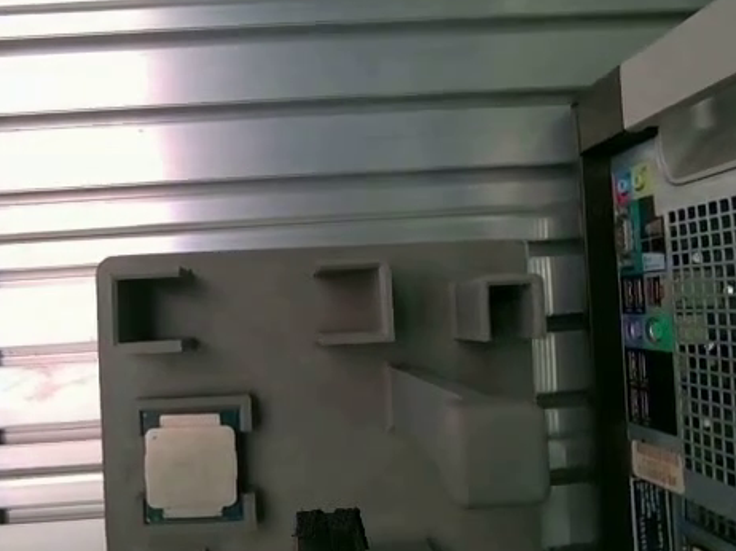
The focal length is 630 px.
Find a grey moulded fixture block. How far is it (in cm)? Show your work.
Location: (497, 306)
Edge pixels: (453, 310), (544, 305)
Apparent span = √((544 - 453)² + (310 - 305)²) = 91 px
True span ≈ 4.3 cm
Distance = focal length × true span / apparent span = 630 × 4.3 / 91 = 29.8 cm
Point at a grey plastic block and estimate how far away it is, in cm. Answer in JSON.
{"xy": [486, 441], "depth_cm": 17.8}
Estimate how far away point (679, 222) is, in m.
0.264
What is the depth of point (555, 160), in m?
0.329
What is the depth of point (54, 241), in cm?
32.2
